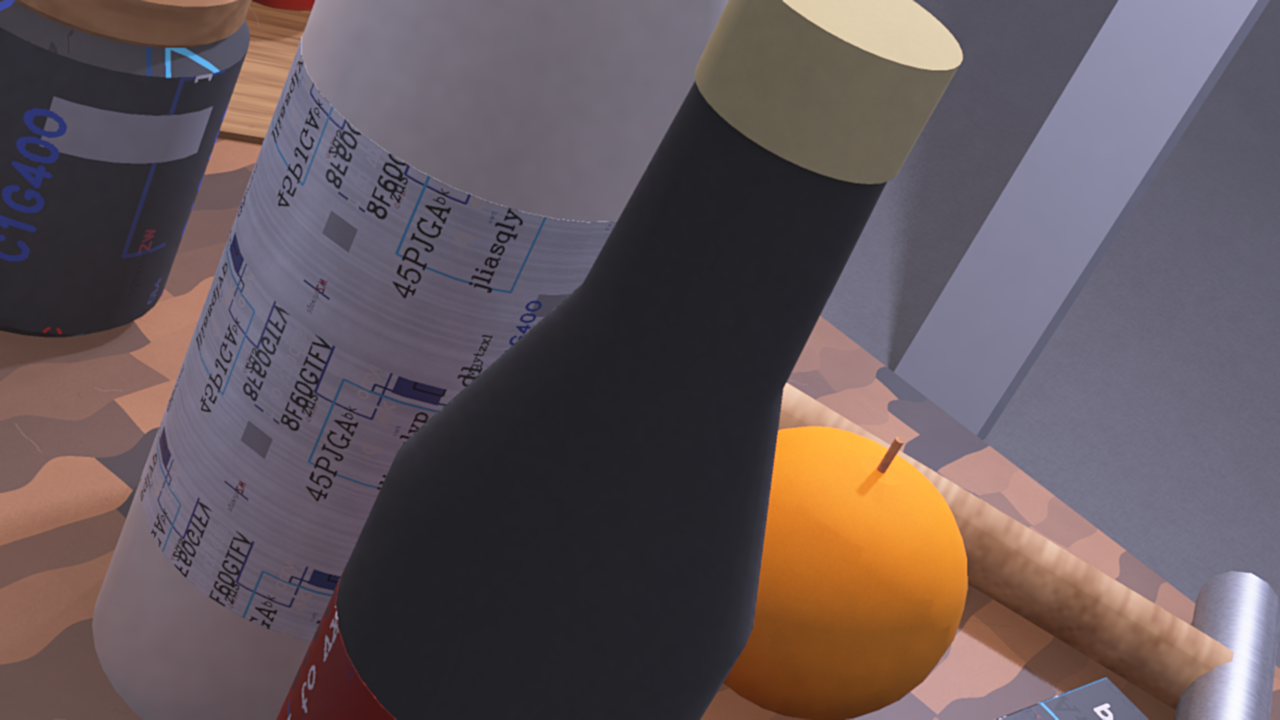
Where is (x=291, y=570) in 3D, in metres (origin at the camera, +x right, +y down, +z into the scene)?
(-0.070, 0.042, 0.377)

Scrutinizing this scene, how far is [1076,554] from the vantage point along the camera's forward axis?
63.5 centimetres

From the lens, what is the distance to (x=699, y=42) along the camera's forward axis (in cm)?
33.0

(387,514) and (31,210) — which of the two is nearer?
(387,514)

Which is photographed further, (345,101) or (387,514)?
(345,101)

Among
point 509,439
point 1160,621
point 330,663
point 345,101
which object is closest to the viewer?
point 509,439

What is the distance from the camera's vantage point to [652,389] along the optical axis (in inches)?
9.88

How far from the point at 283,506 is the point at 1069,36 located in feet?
10.862

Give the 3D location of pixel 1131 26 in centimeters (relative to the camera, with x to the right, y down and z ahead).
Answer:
(47.6, -32.3, 182.1)

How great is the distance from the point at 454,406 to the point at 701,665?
0.052m

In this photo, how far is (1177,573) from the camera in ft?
6.535

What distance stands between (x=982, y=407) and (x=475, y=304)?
5.584 ft

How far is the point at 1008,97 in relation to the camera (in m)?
3.056

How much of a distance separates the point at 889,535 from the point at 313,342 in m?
0.171

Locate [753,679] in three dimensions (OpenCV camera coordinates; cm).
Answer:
(2.8, 8.0, 47.0)

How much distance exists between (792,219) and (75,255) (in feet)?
0.952

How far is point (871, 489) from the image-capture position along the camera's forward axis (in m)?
0.469

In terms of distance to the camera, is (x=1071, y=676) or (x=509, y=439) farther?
(x=1071, y=676)

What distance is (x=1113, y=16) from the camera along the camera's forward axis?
6.001ft

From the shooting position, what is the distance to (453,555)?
0.854 ft

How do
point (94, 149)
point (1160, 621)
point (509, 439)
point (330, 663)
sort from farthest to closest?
point (1160, 621), point (94, 149), point (330, 663), point (509, 439)

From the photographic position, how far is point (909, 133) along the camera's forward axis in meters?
0.237
